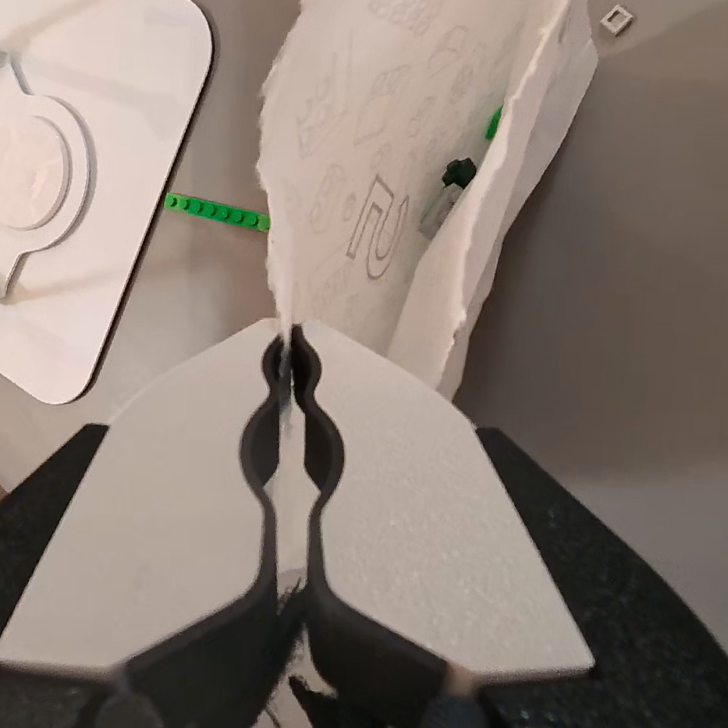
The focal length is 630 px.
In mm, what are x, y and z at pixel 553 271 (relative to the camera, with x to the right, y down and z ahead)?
(74, -37, 264)

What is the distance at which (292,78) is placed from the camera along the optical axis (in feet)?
0.408

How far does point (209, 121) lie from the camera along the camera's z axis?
12.06 inches

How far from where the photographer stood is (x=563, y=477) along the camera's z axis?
26.5 cm

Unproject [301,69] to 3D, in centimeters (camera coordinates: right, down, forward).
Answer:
(-1.3, -5.9, 12.5)

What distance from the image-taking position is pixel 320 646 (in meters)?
0.074

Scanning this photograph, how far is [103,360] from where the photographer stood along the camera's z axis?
331 millimetres

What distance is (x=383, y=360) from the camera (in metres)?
0.113

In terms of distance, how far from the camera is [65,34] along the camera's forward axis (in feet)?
1.068

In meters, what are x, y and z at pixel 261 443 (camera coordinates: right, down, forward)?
(-0.017, 0.012, 0.098)

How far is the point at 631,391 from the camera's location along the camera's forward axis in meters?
0.257

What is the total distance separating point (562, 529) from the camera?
0.271 feet
